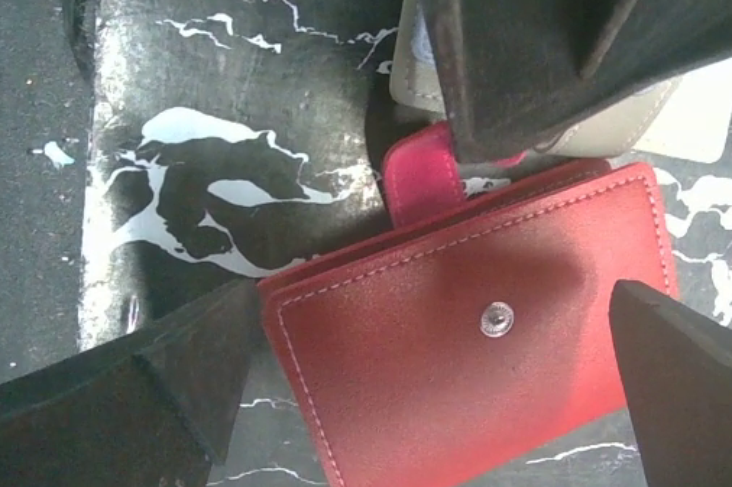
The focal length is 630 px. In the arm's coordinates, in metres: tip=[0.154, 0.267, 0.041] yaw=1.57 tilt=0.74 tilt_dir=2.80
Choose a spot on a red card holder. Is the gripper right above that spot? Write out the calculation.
Red card holder: at (433, 392)
Where the gripper would land: (433, 291)
Offset right in the picture ≈ 0.000 m
Offset up in the picture ≈ -0.025 m
Picture right, in the arm's axes = (cos(yaw), sin(yaw)) = (cos(1.57), sin(1.57)) = (0.001, 1.000)
Picture up, in the arm's axes = (-sin(yaw), cos(yaw)) = (-1.000, 0.001)
Move = offset right × picture right + offset up × picture up = 0.000 × (0.001, 1.000) + (-0.025) × (-1.000, 0.001) = (0.025, 0.000) m
New position = tip + move = (0.154, 0.267) + (0.025, 0.000) = (0.179, 0.267) m
Length of the move = √(0.025² + 0.000²) = 0.025 m
Lined up (within 0.02 m)? 0.025 ≥ 0.02, so no
